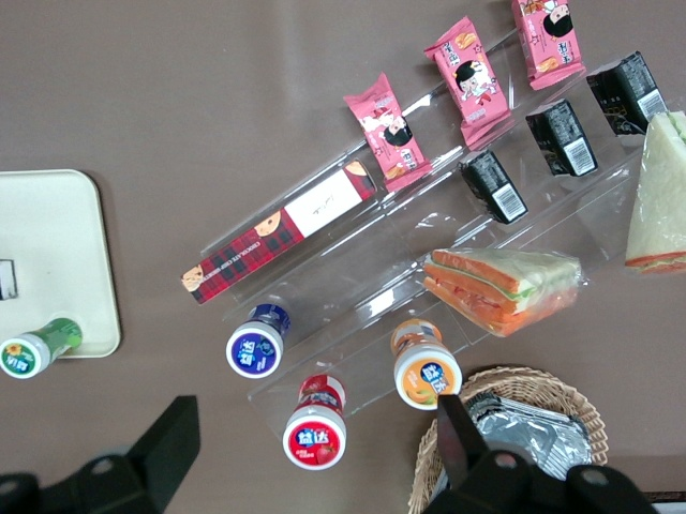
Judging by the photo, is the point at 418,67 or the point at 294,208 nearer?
the point at 294,208

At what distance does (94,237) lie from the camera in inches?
22.17

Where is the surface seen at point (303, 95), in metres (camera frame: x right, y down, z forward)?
(-0.055, -0.205, 0.521)

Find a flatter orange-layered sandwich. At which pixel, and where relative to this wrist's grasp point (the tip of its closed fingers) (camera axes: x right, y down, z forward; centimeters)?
(502, 286), offset (12.4, -3.2, 15.1)

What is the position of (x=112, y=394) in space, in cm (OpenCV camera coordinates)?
(-35.3, 20.5, 61.2)

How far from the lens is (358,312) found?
0.572 m

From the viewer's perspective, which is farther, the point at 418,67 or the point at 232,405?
the point at 232,405

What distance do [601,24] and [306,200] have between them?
1.373 ft

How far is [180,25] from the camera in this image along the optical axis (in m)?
0.510

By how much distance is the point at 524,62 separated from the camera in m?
0.499

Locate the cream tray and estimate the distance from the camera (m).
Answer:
[48,257], 0.571 m

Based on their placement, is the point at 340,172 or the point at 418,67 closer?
the point at 340,172

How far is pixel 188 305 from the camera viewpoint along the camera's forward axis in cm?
58.1

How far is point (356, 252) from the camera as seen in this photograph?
1.823 ft

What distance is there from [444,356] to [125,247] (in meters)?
0.459

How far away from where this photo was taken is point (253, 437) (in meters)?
0.618

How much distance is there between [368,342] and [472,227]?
0.211 metres

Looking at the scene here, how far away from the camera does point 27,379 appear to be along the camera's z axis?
2.008 feet

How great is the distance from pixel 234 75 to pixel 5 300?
45.5 cm
